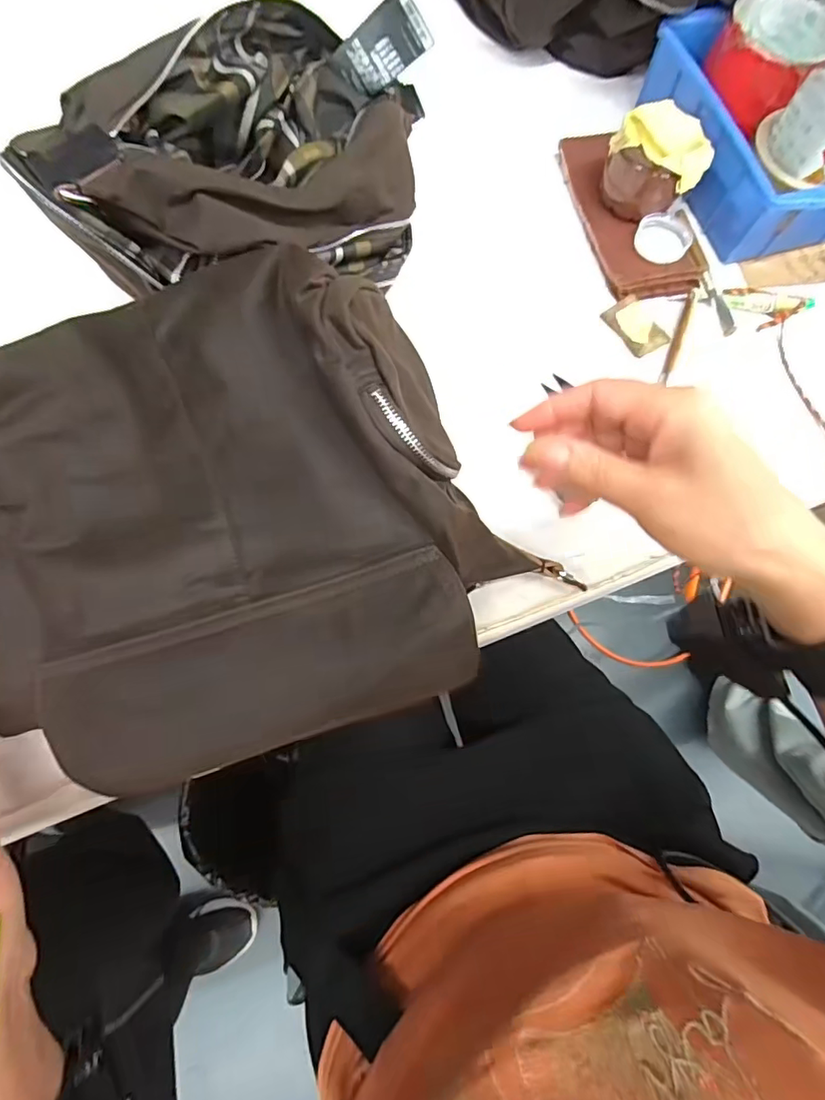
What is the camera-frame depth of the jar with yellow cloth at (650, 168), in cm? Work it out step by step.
Opposite edges: (688, 113), (614, 214)
Real size across the line of sight ≈ 9.4 cm
Size in pixels = √((688 − 614)² + (214 − 113)²) = 125 px
Focal length ≈ 520 px
Depth = focal length × real size ÷ size in pixels = 520 × 9.4 ÷ 125 = 39.1 cm
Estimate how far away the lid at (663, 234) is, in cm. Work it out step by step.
Opposite edges: (633, 238), (694, 238)
Real size across the line of sight ≈ 4.7 cm
Size in pixels = 694 − 633 = 61 px
Depth = focal length × real size ÷ size in pixels = 520 × 4.7 ÷ 61 = 40.1 cm
